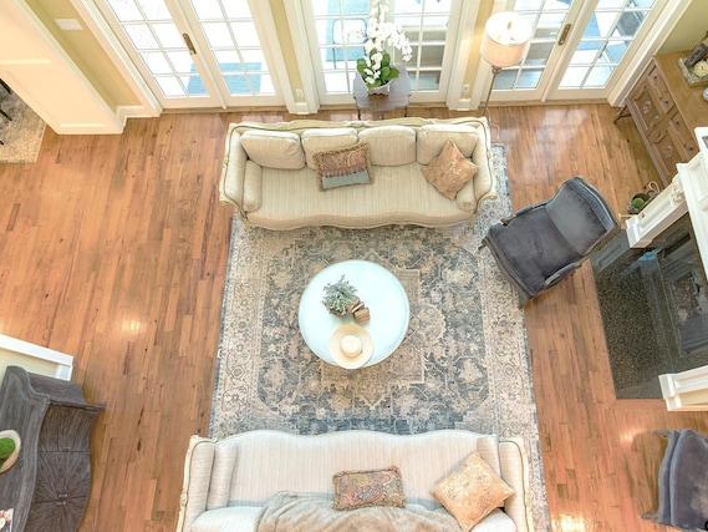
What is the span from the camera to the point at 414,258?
4.13 metres

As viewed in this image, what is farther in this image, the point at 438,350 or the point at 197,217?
the point at 197,217

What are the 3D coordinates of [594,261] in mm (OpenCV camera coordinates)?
(2212, -46, 4121)

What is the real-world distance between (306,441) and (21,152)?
434cm

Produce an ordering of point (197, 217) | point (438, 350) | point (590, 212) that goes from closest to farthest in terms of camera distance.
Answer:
point (590, 212) < point (438, 350) < point (197, 217)

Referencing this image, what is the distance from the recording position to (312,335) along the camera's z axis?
3.41 metres

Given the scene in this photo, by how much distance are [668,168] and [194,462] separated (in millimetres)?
4490

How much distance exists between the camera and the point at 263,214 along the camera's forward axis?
12.9 feet

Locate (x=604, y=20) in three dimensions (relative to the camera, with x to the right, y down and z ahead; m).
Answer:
(2.25, -2.20, 4.01)

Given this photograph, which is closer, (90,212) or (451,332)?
(451,332)

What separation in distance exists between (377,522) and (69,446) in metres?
2.38

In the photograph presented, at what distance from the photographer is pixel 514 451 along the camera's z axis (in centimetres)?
293

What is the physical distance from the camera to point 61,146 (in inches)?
195

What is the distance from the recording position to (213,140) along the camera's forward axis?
4.93 metres

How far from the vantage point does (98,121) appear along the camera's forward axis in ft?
15.9

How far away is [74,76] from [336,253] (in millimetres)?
2997

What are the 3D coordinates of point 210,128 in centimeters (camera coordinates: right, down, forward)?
(-155, -148, 500)

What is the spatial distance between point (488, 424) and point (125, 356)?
311 centimetres

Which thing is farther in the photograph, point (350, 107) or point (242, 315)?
point (350, 107)

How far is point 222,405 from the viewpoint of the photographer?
3.76 m

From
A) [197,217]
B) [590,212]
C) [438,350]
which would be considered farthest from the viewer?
[197,217]

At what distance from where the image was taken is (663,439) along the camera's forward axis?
3.48 metres

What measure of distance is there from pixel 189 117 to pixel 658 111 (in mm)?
4669
